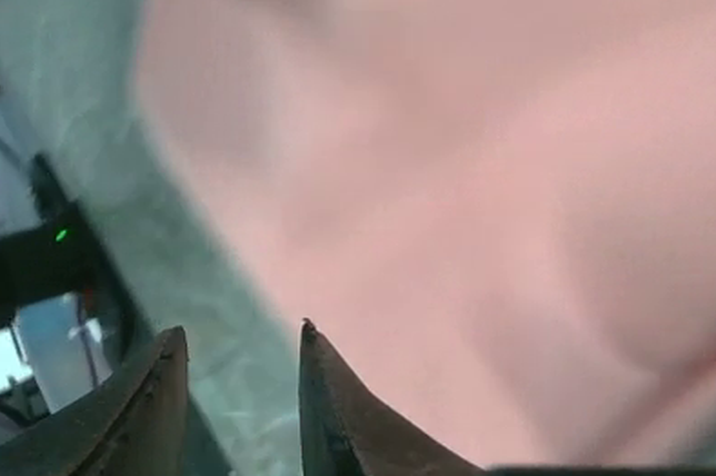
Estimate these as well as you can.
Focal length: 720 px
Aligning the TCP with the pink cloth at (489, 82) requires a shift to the right.
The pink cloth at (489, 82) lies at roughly 17 cm from the camera.
